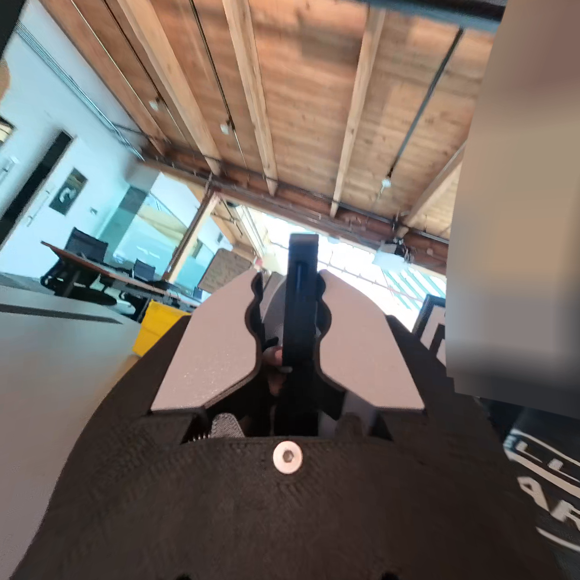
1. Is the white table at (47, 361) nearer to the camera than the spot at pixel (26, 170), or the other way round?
The white table at (47, 361) is closer to the camera.
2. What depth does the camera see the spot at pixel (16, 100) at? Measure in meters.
About 3.27 meters from the camera.
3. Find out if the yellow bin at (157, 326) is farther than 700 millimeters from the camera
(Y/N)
N
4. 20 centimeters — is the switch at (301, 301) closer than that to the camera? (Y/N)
Y
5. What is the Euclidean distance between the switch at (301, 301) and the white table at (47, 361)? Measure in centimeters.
The distance is about 39 centimeters.
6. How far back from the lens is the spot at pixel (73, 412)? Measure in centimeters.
About 24 centimeters.
